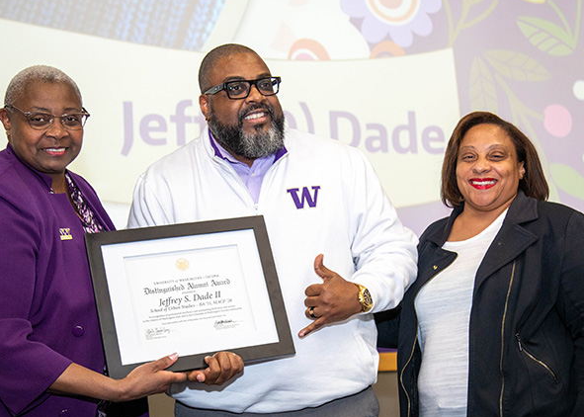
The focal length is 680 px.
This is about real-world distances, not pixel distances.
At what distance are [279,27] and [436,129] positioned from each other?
36.7 inches

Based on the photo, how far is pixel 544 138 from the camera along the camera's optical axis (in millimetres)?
3595

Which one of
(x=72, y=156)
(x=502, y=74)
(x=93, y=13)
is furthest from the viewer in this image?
(x=502, y=74)

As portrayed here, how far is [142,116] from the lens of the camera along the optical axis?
307cm

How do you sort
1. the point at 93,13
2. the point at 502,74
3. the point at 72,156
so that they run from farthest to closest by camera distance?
the point at 502,74, the point at 93,13, the point at 72,156

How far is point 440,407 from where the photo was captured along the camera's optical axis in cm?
213

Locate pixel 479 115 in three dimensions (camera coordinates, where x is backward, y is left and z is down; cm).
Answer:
(-237, -65, -32)

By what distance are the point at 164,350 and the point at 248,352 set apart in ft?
0.75

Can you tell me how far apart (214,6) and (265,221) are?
149cm

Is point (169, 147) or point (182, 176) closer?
point (182, 176)

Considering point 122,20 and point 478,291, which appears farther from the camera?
point 122,20

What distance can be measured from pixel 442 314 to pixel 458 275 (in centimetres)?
14

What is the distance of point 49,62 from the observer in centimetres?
296

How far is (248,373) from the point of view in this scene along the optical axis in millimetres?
2032

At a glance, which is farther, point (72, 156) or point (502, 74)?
point (502, 74)

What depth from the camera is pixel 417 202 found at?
11.1 ft

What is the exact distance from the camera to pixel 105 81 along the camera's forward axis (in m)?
3.03

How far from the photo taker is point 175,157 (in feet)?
7.43

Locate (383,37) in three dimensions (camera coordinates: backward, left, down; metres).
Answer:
(-3.39, -0.46, -0.85)

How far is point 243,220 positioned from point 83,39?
1.51 m

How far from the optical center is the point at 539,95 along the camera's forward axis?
360cm

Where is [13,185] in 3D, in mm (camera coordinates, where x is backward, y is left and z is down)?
(-1790, 737, -61)

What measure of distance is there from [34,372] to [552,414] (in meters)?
1.48
